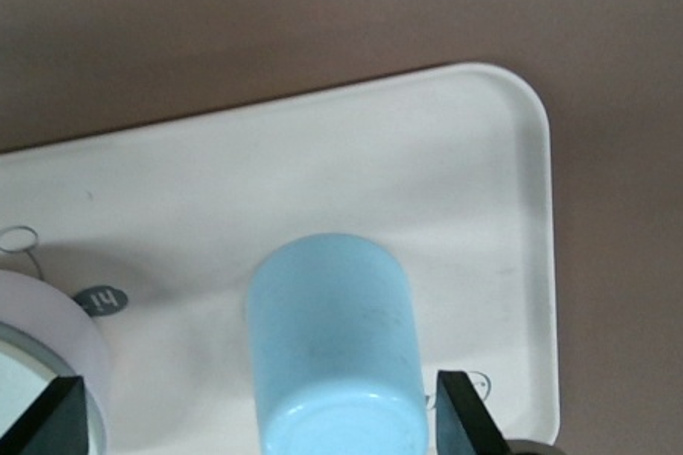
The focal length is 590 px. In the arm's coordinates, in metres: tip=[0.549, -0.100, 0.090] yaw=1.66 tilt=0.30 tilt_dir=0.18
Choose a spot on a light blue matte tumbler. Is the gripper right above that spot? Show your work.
Light blue matte tumbler: at (333, 367)
Spot straight below the gripper: (270, 220)
Gap right in the image ~ 0.021 m
Gap up in the image ~ -0.019 m
Image right, in the arm's axes = (cos(yaw), sin(yaw)) = (cos(1.66), sin(1.66)) = (-0.089, 0.996)
Image up, in the arm's axes = (-sin(yaw), cos(yaw)) = (-0.996, -0.089)
Move = gap right * image right + gap up * image up = 0.021 * (-0.089, 0.996) + (-0.019) * (-0.996, -0.089) = (0.017, 0.023) m
New position = tip + move = (0.549, -0.100) + (0.017, 0.023) = (0.566, -0.077) m
Length of the move = sqrt(0.017**2 + 0.023**2) = 0.029 m
Lined up (within 0.02 m)? 0.029 >= 0.02, so no
